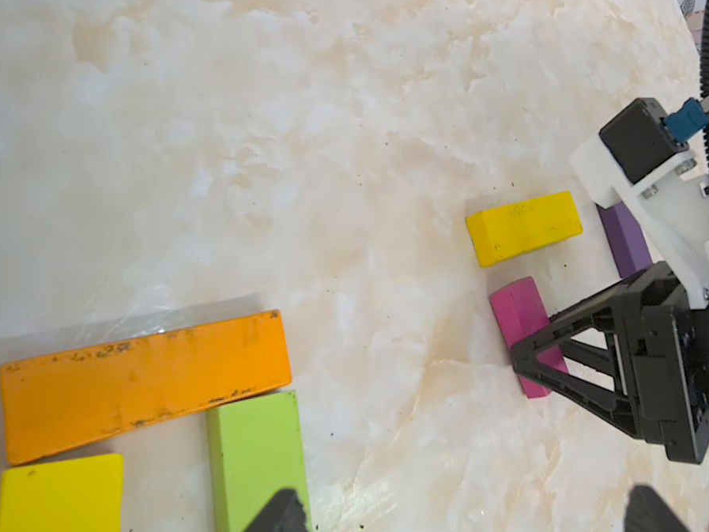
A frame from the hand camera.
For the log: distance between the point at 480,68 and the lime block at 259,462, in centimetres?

26.6 centimetres

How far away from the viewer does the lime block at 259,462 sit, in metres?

0.213 metres

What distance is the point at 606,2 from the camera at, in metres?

0.467 metres

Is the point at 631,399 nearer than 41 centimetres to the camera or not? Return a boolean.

true

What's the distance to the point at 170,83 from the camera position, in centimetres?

24.5 centimetres

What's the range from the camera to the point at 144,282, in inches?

8.8 inches

